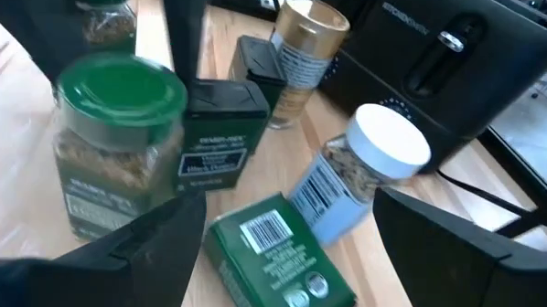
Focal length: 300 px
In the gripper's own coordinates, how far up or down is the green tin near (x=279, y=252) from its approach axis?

down: 2.3 inches

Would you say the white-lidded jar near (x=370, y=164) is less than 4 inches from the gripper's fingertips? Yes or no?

yes

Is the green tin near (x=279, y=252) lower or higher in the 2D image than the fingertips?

lower

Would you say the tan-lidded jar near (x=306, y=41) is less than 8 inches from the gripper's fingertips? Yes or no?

yes

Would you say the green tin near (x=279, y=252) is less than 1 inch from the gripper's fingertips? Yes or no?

no

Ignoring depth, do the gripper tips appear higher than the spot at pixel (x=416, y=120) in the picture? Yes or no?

no

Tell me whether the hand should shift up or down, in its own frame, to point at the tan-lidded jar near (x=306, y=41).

up

